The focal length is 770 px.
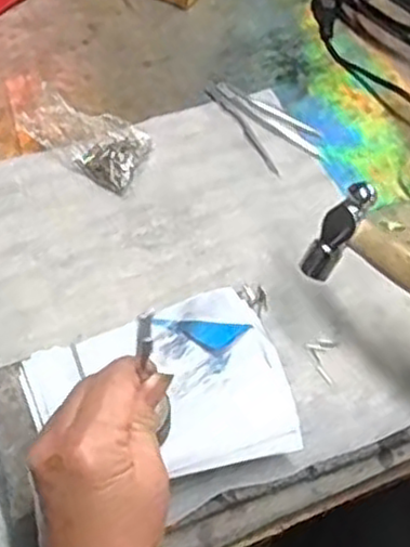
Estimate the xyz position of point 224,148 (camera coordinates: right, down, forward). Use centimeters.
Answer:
(1.4, -9.5, 59.4)

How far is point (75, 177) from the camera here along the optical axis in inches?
22.40

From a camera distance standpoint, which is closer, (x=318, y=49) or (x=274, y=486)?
(x=274, y=486)

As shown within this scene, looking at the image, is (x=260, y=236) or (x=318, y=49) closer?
(x=260, y=236)

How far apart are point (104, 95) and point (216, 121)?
3.66 inches

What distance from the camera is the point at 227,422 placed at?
0.436 metres

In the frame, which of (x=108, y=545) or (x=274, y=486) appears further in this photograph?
(x=274, y=486)

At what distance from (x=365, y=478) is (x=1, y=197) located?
0.312 meters

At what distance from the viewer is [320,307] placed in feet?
1.740

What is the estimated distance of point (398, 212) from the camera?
0.575m

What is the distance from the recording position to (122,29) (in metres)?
0.667

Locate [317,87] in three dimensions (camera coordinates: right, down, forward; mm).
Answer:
(92, -153, 642)

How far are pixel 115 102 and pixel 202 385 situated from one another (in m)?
0.273

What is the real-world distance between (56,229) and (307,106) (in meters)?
0.229

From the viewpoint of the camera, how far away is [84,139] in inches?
22.38

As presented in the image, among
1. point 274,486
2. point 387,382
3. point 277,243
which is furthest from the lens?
point 277,243

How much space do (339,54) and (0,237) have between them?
12.97 inches

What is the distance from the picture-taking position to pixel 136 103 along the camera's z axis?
61.8 cm

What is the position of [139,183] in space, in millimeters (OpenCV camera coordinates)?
(-49, -66, 569)

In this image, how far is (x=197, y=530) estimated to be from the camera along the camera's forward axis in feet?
1.439

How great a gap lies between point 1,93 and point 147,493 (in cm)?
38.7

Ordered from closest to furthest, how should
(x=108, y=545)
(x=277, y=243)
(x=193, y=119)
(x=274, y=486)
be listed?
(x=108, y=545), (x=274, y=486), (x=277, y=243), (x=193, y=119)

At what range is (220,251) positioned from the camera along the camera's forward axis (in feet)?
1.773
